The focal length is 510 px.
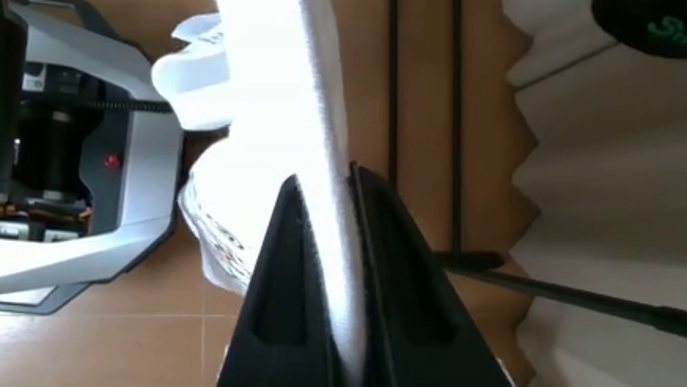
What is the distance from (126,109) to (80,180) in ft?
0.563

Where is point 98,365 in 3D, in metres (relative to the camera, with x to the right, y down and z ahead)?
(-0.577, 0.404, 1.122)

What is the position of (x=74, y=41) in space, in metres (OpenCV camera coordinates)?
(-0.500, -0.283, 0.896)

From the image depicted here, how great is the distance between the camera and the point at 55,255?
2.835 feet

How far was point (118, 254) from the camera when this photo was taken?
904 millimetres

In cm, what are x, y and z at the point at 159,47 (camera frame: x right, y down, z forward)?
(-44.7, -35.2, 118.9)

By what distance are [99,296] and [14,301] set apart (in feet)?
0.814

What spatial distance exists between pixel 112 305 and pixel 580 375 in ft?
3.582

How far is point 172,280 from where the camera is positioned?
116.6 cm

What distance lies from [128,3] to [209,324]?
2.629 ft

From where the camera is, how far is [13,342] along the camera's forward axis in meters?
1.084

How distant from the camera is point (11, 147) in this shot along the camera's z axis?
0.449 metres

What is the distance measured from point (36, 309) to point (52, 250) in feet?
0.432

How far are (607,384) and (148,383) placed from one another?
101.4 centimetres

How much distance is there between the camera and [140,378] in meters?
1.140

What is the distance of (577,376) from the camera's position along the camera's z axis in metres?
1.197

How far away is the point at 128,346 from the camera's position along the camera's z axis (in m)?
1.138

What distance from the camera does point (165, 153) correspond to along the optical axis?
933mm
